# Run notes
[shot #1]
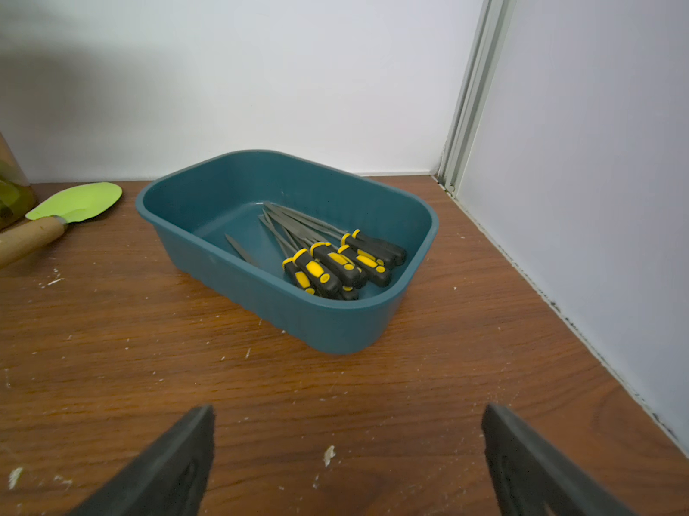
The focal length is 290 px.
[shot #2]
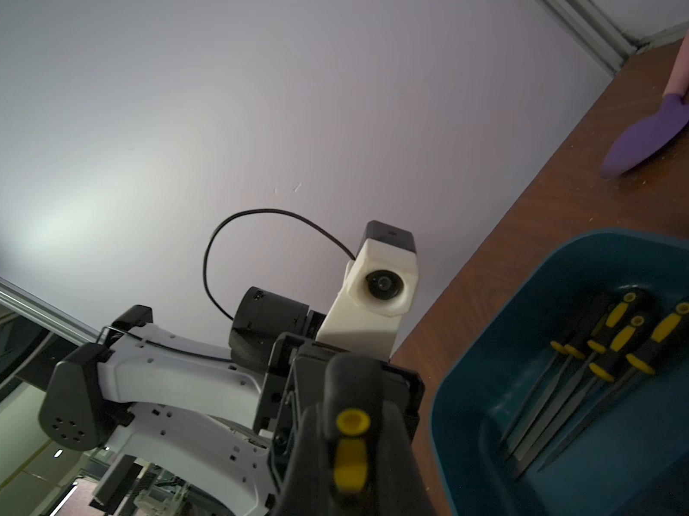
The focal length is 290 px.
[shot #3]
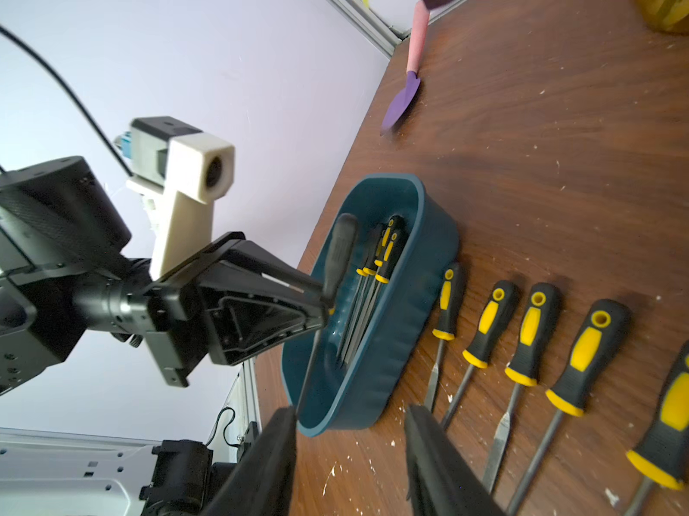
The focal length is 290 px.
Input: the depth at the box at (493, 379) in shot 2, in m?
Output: 0.309 m
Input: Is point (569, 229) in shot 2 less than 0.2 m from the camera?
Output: no
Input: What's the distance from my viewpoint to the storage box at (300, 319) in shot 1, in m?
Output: 0.210 m
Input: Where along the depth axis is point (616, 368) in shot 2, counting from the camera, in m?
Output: 0.243 m
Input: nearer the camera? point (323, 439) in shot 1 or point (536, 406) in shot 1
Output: point (323, 439) in shot 1
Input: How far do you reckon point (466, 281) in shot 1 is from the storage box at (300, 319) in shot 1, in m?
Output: 0.191 m
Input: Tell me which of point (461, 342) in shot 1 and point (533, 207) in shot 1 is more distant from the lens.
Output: point (533, 207) in shot 1
